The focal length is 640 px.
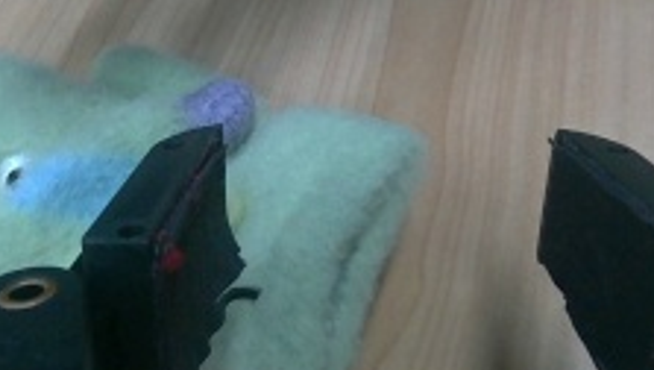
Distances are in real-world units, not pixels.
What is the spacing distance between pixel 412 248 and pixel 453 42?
62mm

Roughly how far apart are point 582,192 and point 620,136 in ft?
0.22

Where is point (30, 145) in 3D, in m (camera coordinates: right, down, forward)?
(-0.062, -0.008, 0.133)

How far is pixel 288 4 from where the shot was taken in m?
0.20

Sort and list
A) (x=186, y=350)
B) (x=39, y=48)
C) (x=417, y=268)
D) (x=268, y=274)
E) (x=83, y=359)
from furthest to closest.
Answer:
(x=39, y=48) → (x=417, y=268) → (x=268, y=274) → (x=186, y=350) → (x=83, y=359)

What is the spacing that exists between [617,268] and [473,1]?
0.384 ft

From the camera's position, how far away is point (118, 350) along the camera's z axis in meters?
0.07

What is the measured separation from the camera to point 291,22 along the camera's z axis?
7.74 inches

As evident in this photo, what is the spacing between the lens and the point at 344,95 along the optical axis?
17.5 cm

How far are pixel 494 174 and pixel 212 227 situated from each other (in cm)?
8.0

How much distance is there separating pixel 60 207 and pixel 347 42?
100mm

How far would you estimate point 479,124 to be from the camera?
0.16 m

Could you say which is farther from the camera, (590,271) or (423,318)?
(423,318)

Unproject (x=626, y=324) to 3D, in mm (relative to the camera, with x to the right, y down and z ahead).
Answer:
(37, 17, 80)

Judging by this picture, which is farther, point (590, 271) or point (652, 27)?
point (652, 27)

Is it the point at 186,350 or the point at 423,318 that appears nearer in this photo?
the point at 186,350

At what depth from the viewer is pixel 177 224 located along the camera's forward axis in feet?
0.25

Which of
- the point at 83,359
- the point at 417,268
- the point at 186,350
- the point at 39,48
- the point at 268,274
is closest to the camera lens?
the point at 83,359

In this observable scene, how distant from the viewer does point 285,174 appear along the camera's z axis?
0.458 ft

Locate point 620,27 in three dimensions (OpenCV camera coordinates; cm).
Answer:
(7.5, -4.0, 16.0)

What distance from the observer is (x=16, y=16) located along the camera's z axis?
0.24 m

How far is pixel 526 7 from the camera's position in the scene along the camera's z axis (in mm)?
173

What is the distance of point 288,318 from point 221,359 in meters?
0.01
